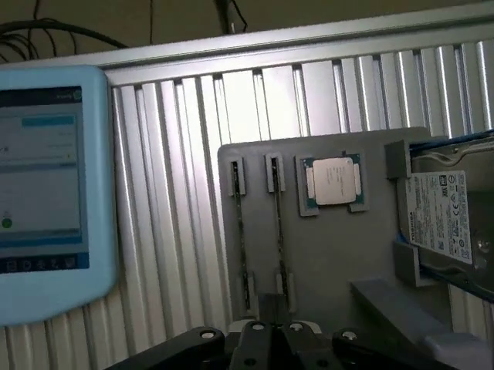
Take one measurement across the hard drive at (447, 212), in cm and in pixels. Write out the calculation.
Physical size: about 10.7 cm
Edge pixels: (447, 139), (447, 281)
Size in the image = 281 - 139 = 142 px
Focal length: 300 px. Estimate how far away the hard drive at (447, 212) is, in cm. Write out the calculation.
Depth = focal length * physical size / size in the image = 300 * 10.7 / 142 = 22.6 cm
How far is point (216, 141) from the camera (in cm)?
30.2
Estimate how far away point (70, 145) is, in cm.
27.1
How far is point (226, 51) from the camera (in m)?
0.30
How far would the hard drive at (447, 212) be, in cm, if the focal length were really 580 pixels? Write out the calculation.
Depth = focal length * physical size / size in the image = 580 * 10.7 / 142 = 43.7 cm
